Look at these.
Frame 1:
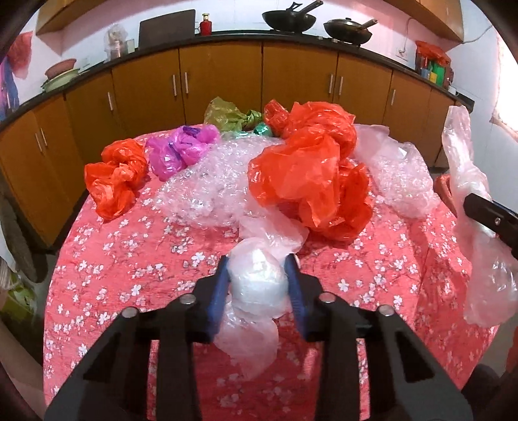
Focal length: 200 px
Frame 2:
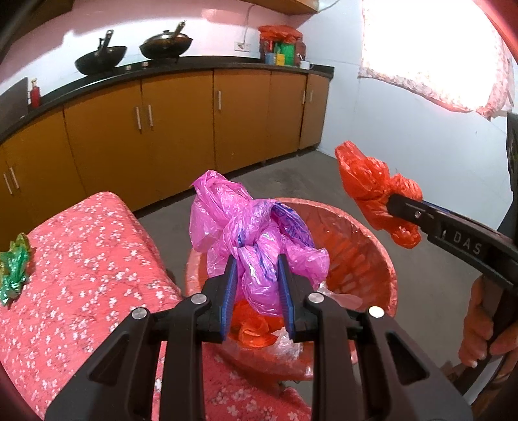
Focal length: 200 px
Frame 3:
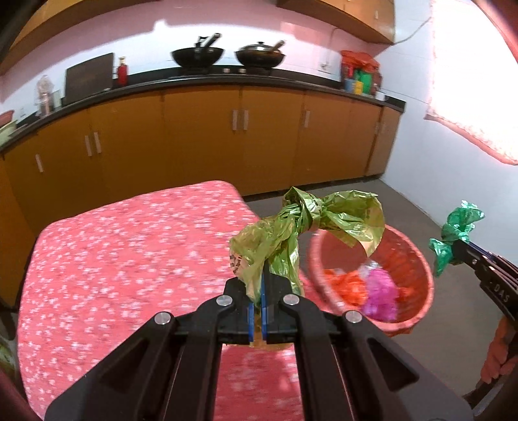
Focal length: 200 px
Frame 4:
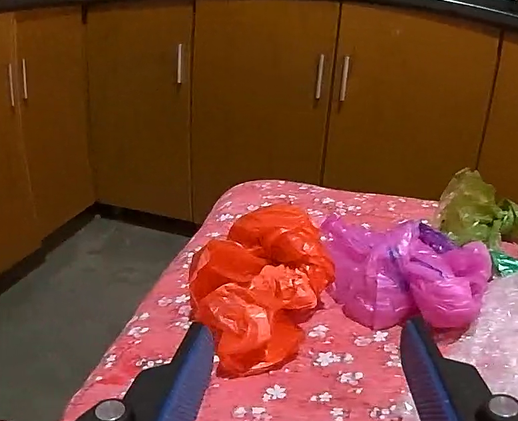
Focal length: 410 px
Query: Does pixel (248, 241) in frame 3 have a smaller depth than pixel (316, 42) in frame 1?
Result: yes
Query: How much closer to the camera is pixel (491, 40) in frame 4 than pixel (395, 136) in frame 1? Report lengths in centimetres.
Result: 28.3 centimeters
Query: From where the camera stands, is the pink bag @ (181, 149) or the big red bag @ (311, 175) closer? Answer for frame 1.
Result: the big red bag
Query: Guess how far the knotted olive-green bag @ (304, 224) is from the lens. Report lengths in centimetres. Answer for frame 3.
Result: 14.4 centimeters
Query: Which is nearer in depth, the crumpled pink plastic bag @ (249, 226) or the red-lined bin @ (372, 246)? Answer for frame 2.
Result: the crumpled pink plastic bag
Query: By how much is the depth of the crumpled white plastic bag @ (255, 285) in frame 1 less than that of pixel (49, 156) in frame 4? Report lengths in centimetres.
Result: 101.2 centimeters
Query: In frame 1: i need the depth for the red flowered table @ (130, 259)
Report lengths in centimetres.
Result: 15.3 centimeters
